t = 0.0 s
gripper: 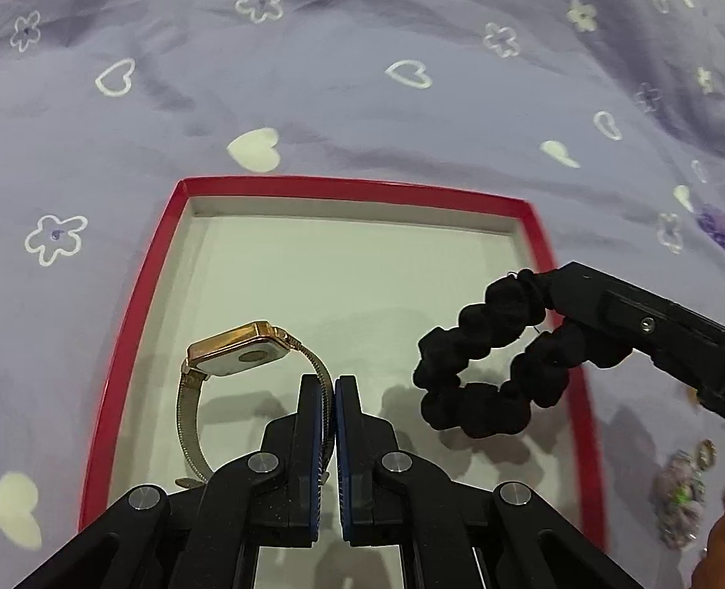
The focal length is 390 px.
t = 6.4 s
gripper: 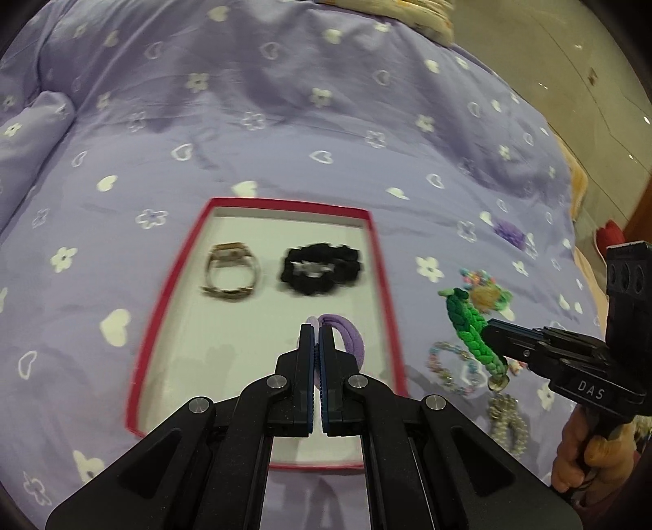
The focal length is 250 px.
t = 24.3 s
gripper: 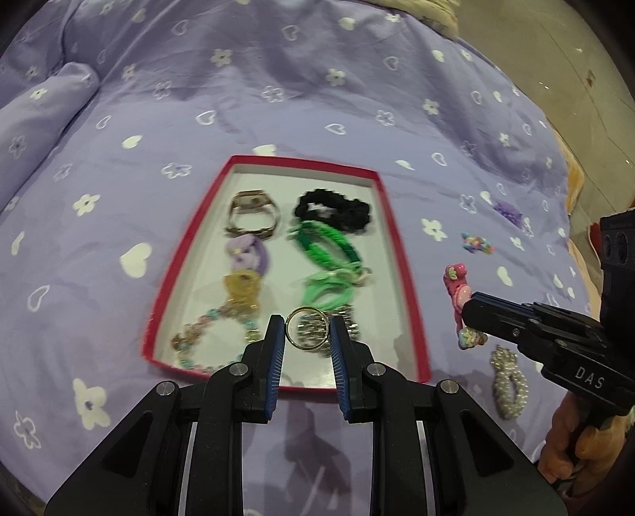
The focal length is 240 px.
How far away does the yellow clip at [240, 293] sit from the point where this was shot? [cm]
18.6 centimeters
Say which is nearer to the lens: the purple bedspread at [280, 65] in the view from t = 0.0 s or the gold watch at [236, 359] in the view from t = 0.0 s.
The gold watch
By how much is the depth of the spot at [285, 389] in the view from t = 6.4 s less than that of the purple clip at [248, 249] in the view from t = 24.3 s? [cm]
16.0 centimeters
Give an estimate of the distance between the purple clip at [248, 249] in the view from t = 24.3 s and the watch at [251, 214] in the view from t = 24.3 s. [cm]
6.1 centimeters
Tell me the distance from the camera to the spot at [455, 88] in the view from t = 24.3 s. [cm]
40.3 centimeters
